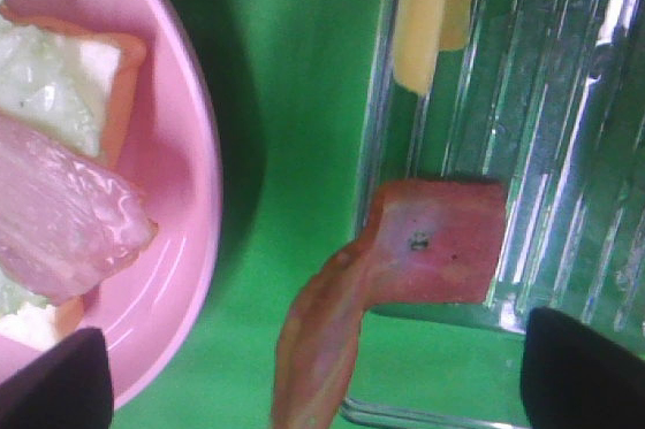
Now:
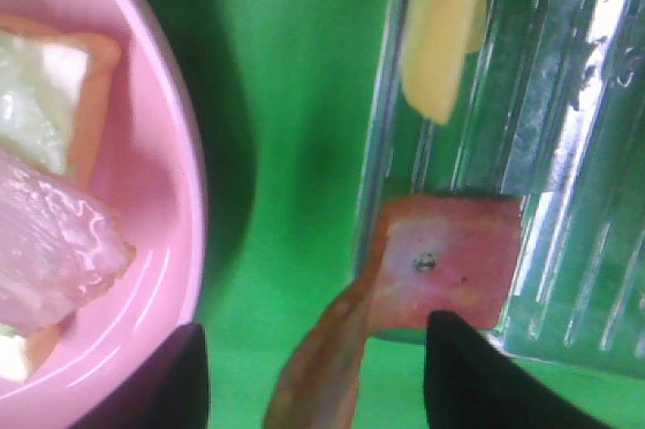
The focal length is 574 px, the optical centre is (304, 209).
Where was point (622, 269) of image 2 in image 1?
[599, 247]
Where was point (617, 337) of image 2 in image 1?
[597, 311]
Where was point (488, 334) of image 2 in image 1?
[478, 308]
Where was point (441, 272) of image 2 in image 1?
[433, 250]
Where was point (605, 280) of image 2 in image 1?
[583, 258]
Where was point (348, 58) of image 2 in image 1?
[348, 56]
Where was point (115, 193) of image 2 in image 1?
[138, 179]
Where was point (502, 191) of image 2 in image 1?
[488, 176]
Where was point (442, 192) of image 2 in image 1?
[434, 177]
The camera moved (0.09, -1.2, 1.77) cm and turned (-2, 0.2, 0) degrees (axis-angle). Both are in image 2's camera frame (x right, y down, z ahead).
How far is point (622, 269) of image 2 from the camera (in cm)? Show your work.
Match in image 1: (599, 247)
Lens distortion: small
Without the rotation = (599, 247) rotated by (2, -0.2, 0) degrees = (596, 227)
Shift in y = 227 - 269 = -42 px
Pixels from centre = 227 - 209 = 18 px
Depth = (focal length * move down - pixels from centre * move ahead) / shift = (574 * (-1.2) - 18 * 1.77) / (-42) = (-688.8 - 31.86) / (-42) = -720.66 / (-42) = 17.2 cm
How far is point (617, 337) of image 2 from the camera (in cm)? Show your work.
Match in image 1: (597, 311)
Lens distortion: small
Without the rotation = (597, 311) rotated by (2, -0.2, 0) degrees = (593, 290)
Shift in y = 290 - 337 = -47 px
Pixels from centre = 290 - 209 = 81 px
Depth = (focal length * move down - pixels from centre * move ahead) / shift = (574 * (-1.2) - 81 * 1.77) / (-47) = (-688.8 - 143.37) / (-47) = -832.17 / (-47) = 17.7 cm
